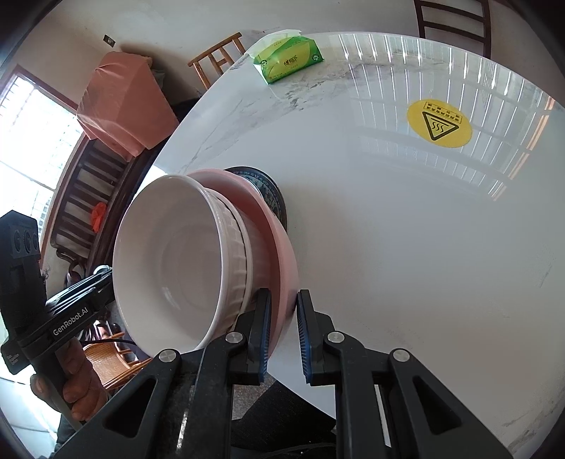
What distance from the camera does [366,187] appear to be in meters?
0.222

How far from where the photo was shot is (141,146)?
166.6cm

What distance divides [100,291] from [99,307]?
1.1 centimetres

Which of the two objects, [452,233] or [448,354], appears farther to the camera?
[452,233]

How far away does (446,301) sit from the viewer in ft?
0.501

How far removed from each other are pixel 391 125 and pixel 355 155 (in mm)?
72

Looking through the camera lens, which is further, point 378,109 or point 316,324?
point 378,109

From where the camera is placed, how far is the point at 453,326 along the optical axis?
142 millimetres

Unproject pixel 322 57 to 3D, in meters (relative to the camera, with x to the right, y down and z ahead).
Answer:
(0.084, -0.372, 0.319)

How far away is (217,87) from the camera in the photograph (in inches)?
18.92

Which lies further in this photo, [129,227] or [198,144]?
[198,144]

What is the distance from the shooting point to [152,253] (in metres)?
0.148

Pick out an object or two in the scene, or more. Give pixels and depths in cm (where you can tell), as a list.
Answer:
- pink plate [275, 240]
- white bowl [176, 261]: 15.3 cm
- yellow warning sticker [439, 123]: 19.7 cm

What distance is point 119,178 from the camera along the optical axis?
192.1cm

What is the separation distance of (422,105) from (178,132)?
550 millimetres

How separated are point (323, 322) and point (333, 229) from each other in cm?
14.6

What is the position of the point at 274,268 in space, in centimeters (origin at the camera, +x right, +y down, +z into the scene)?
(-0.4, 1.5, 11.8)

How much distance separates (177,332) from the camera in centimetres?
13.2
